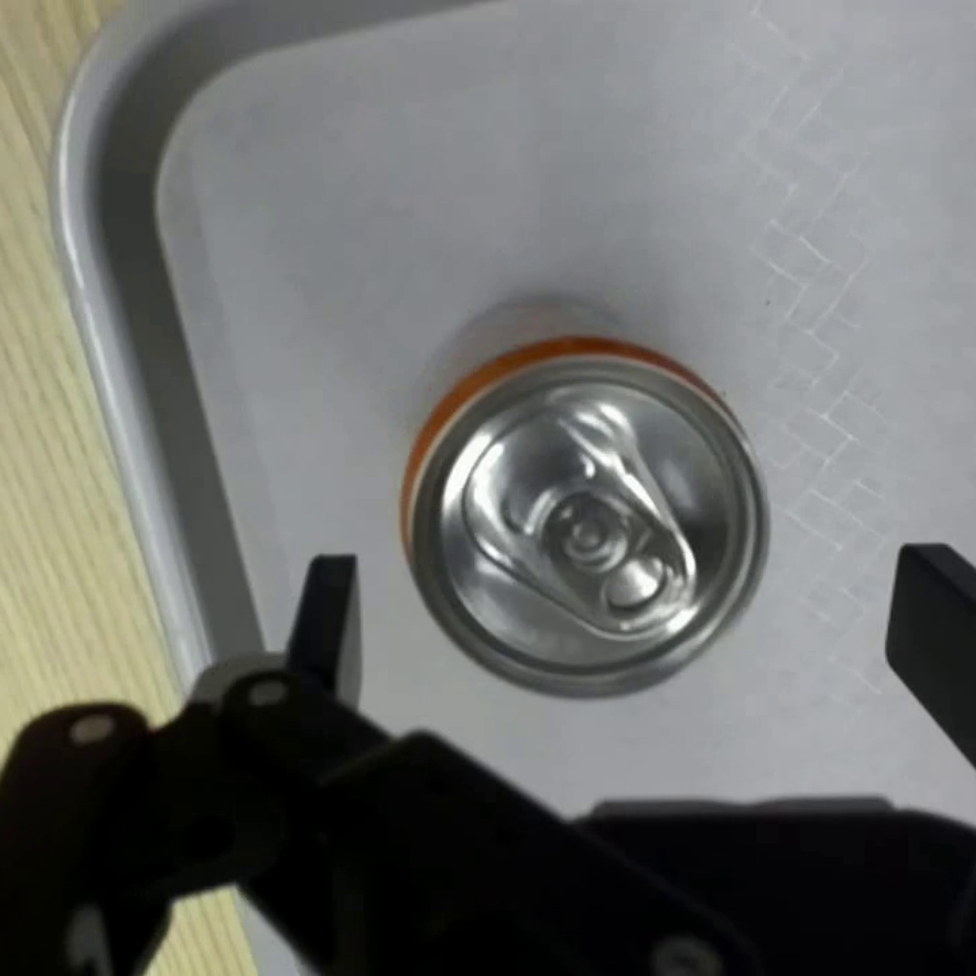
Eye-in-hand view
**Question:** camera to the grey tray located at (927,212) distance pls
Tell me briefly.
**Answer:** Depth: 0.234 m.

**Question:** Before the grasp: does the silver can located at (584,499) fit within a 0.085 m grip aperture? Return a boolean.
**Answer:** true

